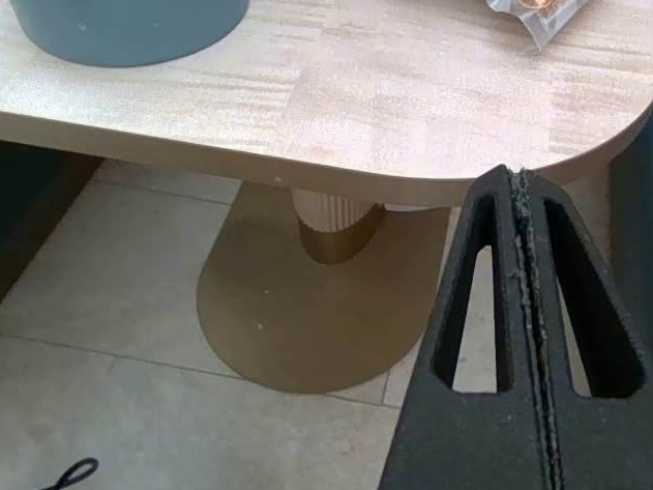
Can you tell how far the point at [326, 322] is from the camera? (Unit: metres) It's about 1.060 m away.
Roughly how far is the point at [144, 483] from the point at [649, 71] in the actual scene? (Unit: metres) My estimate is 0.828 m.
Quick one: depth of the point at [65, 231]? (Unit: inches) About 47.7 in from the camera.
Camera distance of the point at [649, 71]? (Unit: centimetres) 35.6 cm or so.
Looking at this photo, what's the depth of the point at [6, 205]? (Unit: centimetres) Around 105.7 cm.
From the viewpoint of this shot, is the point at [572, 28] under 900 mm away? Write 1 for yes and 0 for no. 1
